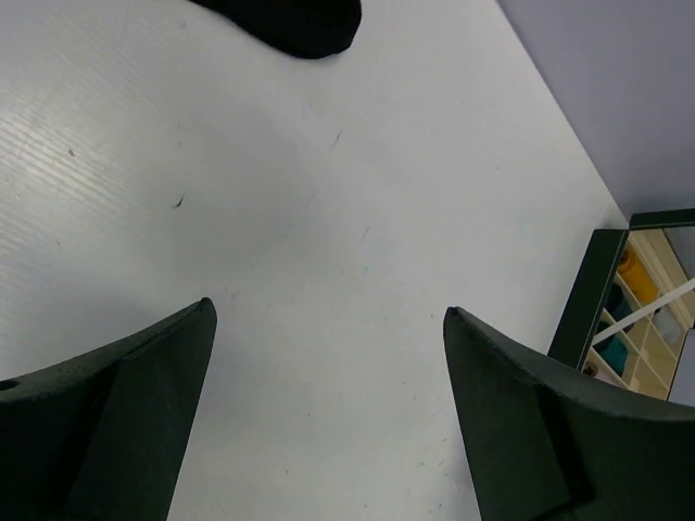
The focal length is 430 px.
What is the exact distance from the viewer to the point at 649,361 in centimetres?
69.8

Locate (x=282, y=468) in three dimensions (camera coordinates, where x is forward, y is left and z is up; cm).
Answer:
(36.4, 5.4, -17.7)

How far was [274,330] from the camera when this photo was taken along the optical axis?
13.73 inches

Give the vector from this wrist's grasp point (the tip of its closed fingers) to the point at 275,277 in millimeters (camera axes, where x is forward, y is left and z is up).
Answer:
(196, 51, 6)

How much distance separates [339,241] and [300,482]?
0.217m

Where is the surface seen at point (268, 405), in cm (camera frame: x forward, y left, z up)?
(35.2, 6.4, -11.8)

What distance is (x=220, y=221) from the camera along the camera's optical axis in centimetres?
31.6

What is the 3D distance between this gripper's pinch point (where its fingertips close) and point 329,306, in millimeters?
230

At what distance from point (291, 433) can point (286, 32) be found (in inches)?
12.90

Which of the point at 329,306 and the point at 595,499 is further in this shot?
the point at 329,306

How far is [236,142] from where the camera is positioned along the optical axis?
31.8cm

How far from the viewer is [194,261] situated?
0.308 metres

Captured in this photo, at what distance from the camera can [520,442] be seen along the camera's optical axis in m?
0.085

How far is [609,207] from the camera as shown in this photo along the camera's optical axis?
2.154ft

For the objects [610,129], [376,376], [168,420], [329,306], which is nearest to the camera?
[168,420]

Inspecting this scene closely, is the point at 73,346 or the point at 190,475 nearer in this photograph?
the point at 73,346

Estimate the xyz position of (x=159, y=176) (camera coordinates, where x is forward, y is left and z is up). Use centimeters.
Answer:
(28.9, 12.8, 6.0)

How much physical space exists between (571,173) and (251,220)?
47.2cm

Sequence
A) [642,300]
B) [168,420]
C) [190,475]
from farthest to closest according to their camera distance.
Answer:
[642,300] > [190,475] > [168,420]

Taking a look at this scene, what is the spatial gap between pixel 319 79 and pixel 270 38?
51mm

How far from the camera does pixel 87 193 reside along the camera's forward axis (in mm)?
267

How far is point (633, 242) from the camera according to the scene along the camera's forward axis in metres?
0.606

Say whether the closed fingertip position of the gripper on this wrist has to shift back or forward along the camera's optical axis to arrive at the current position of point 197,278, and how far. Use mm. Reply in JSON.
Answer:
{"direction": "forward", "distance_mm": 160}

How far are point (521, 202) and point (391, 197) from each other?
0.211 m

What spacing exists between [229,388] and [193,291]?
0.270 ft

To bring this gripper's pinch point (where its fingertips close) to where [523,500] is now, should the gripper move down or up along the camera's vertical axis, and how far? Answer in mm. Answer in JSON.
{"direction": "down", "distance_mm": 30}

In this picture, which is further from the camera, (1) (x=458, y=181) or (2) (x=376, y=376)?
(1) (x=458, y=181)
